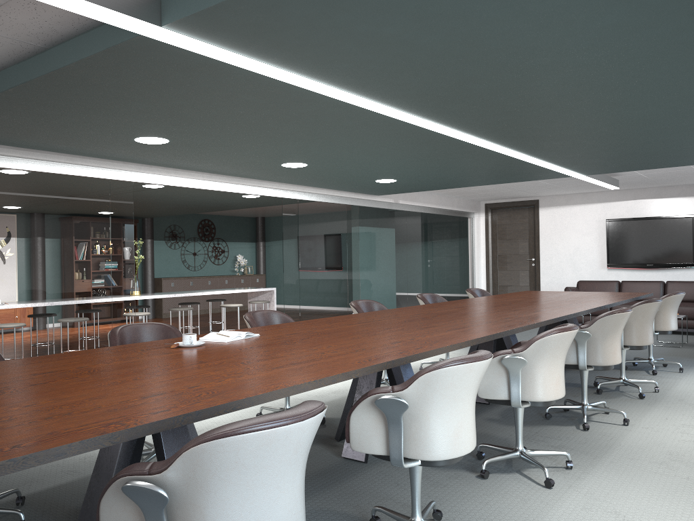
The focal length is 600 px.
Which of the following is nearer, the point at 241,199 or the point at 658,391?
the point at 658,391

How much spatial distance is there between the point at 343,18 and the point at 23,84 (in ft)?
5.95

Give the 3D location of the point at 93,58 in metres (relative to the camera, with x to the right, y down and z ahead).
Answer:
(-1.15, -0.91, 2.72)

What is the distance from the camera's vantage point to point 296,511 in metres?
1.45

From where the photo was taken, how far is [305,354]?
100 inches

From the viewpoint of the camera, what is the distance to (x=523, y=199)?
1094cm

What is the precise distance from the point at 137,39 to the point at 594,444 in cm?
322

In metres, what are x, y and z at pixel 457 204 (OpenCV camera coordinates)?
(1.96, -0.99, 10.67)

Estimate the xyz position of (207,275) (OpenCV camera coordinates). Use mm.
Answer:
(-3188, 332, 13692)

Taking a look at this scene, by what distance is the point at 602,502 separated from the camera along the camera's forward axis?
8.83 feet

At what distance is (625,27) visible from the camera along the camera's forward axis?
2456 mm

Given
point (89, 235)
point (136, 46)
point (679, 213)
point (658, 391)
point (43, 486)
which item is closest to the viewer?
point (136, 46)

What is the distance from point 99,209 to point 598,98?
4.15m

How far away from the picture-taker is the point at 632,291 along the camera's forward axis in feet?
29.8

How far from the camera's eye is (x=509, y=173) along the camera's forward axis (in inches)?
260

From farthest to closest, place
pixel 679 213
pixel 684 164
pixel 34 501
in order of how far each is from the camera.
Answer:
pixel 679 213, pixel 684 164, pixel 34 501

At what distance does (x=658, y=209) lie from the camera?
9.60m

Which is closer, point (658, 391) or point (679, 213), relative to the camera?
point (658, 391)

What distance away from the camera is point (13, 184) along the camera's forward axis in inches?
188

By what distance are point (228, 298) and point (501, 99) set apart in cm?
1090

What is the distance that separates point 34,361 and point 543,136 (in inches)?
150

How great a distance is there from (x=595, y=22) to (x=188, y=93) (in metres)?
2.07
